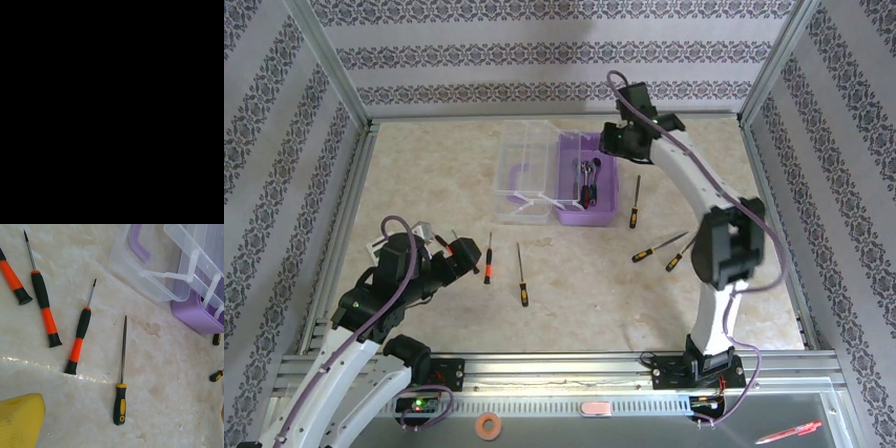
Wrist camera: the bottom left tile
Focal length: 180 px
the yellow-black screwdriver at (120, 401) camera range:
276 millimetres.
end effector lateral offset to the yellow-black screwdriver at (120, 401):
19 millimetres left.
